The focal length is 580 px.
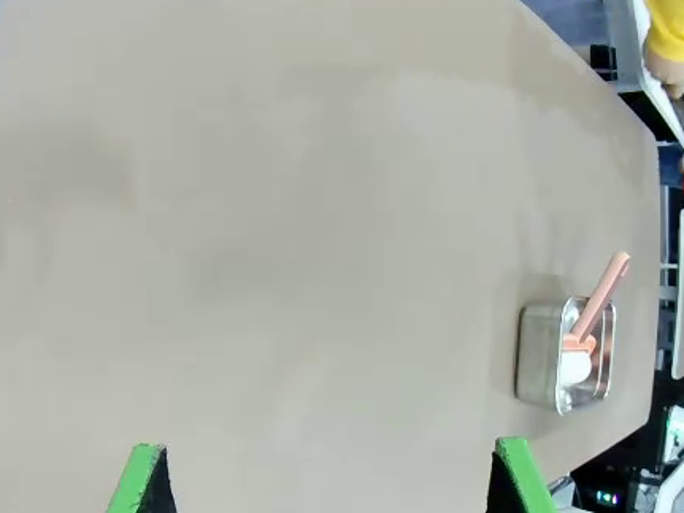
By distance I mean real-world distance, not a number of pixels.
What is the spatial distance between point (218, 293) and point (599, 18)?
299.0 centimetres

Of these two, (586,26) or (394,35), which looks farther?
(586,26)

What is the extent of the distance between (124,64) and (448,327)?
346 millimetres

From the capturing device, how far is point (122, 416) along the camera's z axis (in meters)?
0.287

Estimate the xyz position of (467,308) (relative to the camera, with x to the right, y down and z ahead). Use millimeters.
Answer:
(117, 48, 525)

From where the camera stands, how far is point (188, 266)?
0.319 m

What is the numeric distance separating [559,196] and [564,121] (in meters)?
0.105

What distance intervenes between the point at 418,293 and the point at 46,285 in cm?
29.7

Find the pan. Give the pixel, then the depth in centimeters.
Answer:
[540, 356], 57.1 centimeters

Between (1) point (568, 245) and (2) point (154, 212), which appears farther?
(1) point (568, 245)

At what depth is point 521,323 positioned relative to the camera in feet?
1.982

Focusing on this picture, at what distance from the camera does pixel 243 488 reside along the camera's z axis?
342 millimetres

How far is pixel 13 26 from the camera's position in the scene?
24.3 centimetres

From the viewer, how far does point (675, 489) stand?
190.8 centimetres

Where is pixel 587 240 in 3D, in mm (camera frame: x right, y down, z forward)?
(344, -26, 759)

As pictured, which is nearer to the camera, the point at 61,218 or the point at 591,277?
the point at 61,218

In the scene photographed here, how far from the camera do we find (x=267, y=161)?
0.361m

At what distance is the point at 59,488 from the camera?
0.258 meters
